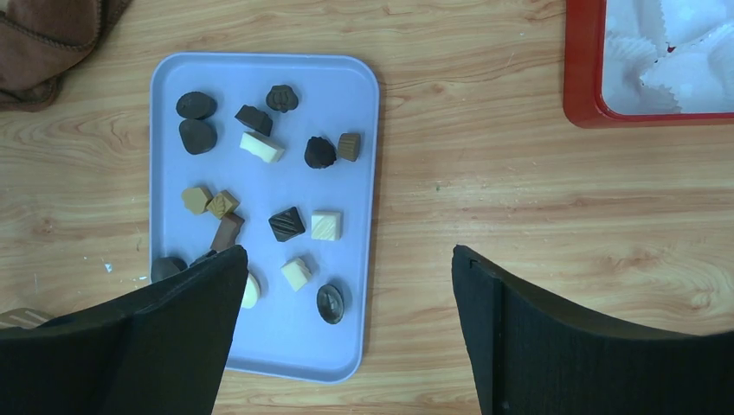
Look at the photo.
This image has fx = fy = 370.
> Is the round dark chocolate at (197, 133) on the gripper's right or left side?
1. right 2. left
2.
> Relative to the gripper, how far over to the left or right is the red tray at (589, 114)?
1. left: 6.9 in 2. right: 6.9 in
2.
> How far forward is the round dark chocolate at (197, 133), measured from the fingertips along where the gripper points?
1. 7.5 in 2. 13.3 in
1.
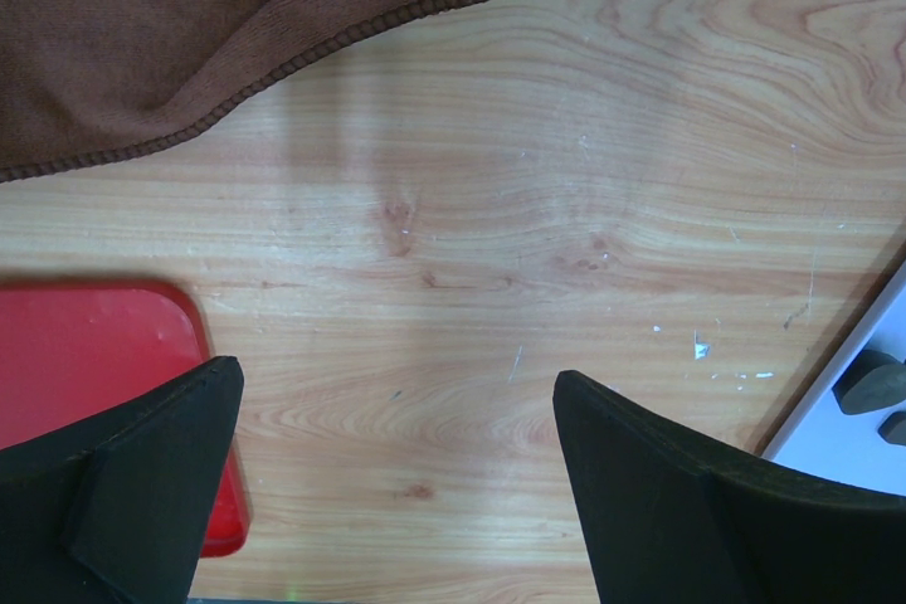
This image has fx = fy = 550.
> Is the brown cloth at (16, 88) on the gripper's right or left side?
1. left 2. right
1.
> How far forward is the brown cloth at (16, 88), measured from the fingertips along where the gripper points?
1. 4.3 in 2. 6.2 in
1.
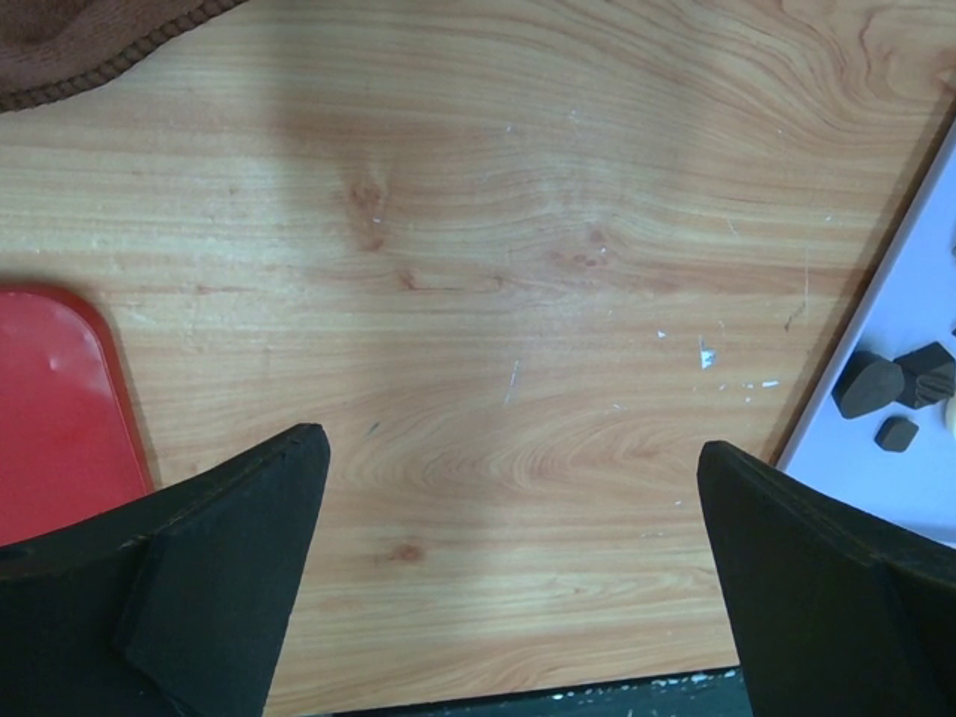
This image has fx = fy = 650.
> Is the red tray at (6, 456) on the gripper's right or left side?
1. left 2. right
1.
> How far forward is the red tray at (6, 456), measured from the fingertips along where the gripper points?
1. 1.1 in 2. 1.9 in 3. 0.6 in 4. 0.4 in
2.
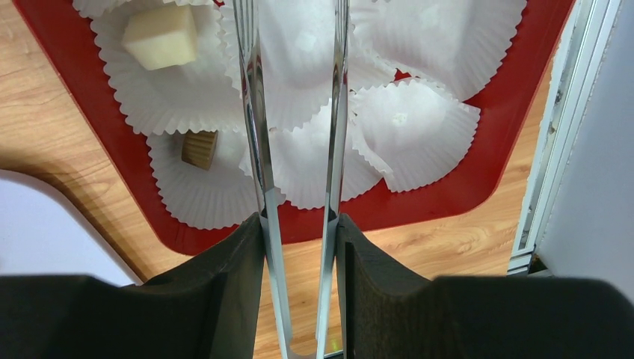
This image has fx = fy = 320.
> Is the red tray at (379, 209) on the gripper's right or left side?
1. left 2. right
2.
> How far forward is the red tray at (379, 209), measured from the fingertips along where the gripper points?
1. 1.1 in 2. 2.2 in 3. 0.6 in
1.
